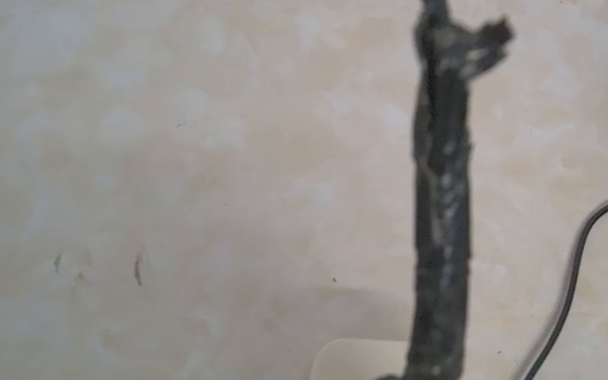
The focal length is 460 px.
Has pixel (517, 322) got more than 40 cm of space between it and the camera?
no
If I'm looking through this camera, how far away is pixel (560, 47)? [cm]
23.6 cm
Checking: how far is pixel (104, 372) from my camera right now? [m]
0.173 m
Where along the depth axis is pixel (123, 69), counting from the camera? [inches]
8.7 in
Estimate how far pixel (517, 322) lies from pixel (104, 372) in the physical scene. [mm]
158 mm
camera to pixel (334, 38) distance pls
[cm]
23.3 cm
